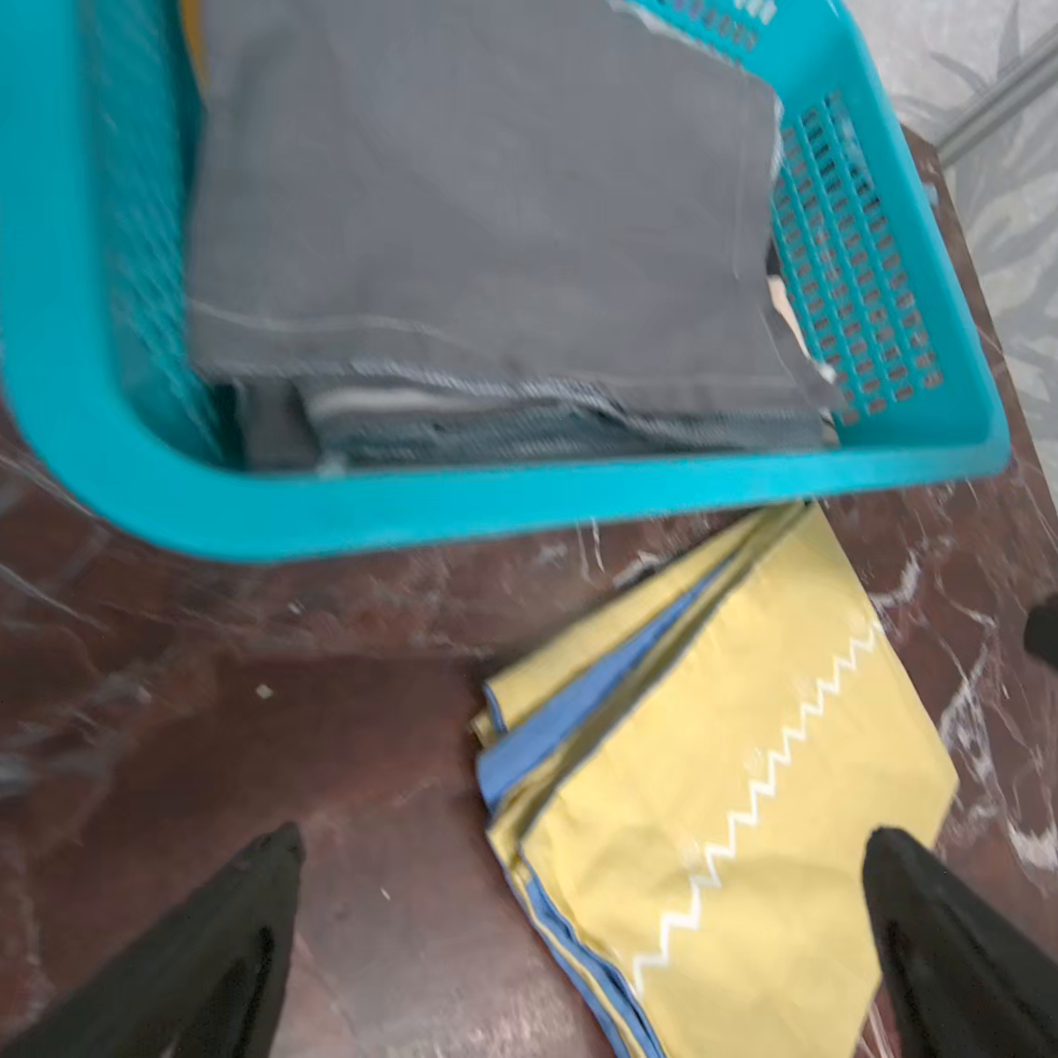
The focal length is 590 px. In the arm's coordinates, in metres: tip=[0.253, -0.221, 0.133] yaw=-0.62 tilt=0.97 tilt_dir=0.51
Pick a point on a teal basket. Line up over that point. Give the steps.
Teal basket: pixel (78, 119)
Going straight down, the gripper lands at: (378, 816)
Gap right in the picture ~ -0.092 m
Gap up in the picture ~ 0.110 m
Picture right, in the arm's axes = (cos(yaw), sin(yaw)) = (cos(-0.62), sin(-0.62)) = (0.814, -0.581)
Picture up, in the arm's axes = (-sin(yaw), cos(yaw)) = (0.581, 0.814)
Move = gap right * picture right + gap up * picture up = -0.092 * (0.814, -0.581) + 0.110 * (0.581, 0.814) = (-0.011, 0.143) m
New position = tip + move = (0.253, -0.221) + (-0.011, 0.143) = (0.242, -0.078) m
Distance to move = sqrt((-0.011)**2 + 0.143**2) = 0.143 m
Lined up to begin with (within 0.02 m)? 0.143 >= 0.02, so no
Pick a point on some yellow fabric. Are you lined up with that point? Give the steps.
Yellow fabric: pixel (689, 828)
Going straight down, the gripper lands at: (378, 816)
Gap right in the picture ~ 0.121 m
Gap up in the picture ~ -0.007 m
Picture right, in the arm's axes = (cos(yaw), sin(yaw)) = (cos(-0.62), sin(-0.62)) = (0.814, -0.581)
Picture up, in the arm's axes = (-sin(yaw), cos(yaw)) = (0.581, 0.814)
Move = gap right * picture right + gap up * picture up = 0.121 * (0.814, -0.581) + (-0.007) * (0.581, 0.814) = (0.094, -0.076) m
New position = tip + move = (0.253, -0.221) + (0.094, -0.076) = (0.347, -0.297) m
Distance to move = sqrt(0.094**2 + (-0.076)**2) = 0.121 m
Lined up (within 0.02 m)? 0.121 >= 0.02, so no
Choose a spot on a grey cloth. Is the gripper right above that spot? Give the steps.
Grey cloth: pixel (484, 189)
Going straight down, the gripper lands at: (378, 816)
Gap right in the picture ~ 0.004 m
Gap up in the picture ~ 0.215 m
Picture right, in the arm's axes = (cos(yaw), sin(yaw)) = (cos(-0.62), sin(-0.62)) = (0.814, -0.581)
Picture up, in the arm's axes = (-sin(yaw), cos(yaw)) = (0.581, 0.814)
Move = gap right * picture right + gap up * picture up = 0.004 * (0.814, -0.581) + 0.215 * (0.581, 0.814) = (0.128, 0.173) m
New position = tip + move = (0.253, -0.221) + (0.128, 0.173) = (0.381, -0.048) m
Distance to move = sqrt(0.128**2 + 0.173**2) = 0.215 m
Lined up (within 0.02 m)? 0.215 >= 0.02, so no
